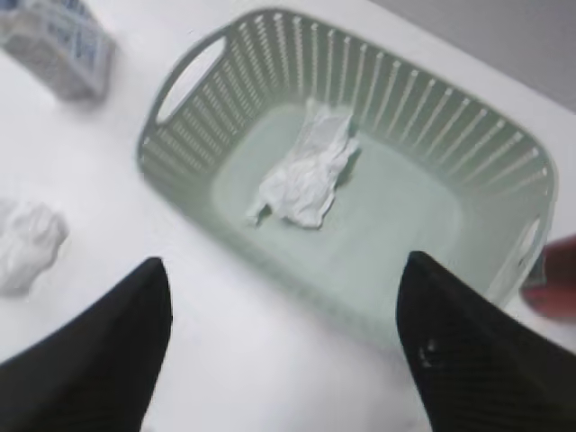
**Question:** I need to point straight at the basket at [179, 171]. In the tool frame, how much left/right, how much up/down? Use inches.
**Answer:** 2.6 inches left; 1.1 inches down

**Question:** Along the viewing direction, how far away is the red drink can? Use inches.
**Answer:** About 9.7 inches

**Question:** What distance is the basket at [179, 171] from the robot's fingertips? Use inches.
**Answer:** About 7.2 inches

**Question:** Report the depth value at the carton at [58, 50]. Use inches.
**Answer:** About 11.6 inches

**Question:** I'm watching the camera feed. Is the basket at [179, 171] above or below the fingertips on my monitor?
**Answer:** Above

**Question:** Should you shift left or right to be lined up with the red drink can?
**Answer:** Right

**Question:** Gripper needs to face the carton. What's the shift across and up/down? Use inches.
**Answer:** 5.8 inches left; 1.6 inches up

